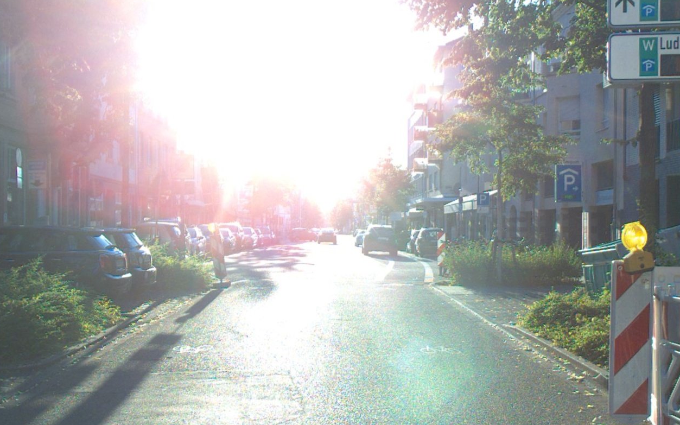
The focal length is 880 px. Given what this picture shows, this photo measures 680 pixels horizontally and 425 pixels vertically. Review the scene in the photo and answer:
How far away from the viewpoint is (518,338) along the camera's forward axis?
1208cm

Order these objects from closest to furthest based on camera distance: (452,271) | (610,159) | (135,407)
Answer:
(135,407) → (452,271) → (610,159)

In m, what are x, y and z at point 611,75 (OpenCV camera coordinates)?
(2.89, -1.39, 9.27)

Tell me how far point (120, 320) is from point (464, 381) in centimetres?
649

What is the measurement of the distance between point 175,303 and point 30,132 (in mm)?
14841

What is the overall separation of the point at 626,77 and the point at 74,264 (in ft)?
32.3

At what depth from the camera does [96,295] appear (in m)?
13.6

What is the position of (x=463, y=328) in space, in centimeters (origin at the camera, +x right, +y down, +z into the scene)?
(184, 165, 1304)

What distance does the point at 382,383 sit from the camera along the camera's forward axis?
8.45 metres

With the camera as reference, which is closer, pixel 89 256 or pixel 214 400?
pixel 214 400

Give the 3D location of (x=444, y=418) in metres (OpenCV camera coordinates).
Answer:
(0.83, 1.57, 6.97)

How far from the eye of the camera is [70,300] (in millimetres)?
11540

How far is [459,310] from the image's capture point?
1586 centimetres

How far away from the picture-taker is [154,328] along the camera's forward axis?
13.3 metres

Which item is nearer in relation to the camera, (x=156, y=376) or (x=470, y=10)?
(x=156, y=376)

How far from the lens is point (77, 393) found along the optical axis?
830cm

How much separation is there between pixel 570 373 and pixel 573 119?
27.4 meters

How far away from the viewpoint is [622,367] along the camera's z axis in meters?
5.85

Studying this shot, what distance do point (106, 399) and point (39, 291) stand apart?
12.2 feet

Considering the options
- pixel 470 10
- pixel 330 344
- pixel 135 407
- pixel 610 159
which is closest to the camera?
pixel 135 407

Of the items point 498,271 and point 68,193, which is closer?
point 498,271

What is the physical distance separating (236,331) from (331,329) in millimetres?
1383

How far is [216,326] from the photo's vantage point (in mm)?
13347
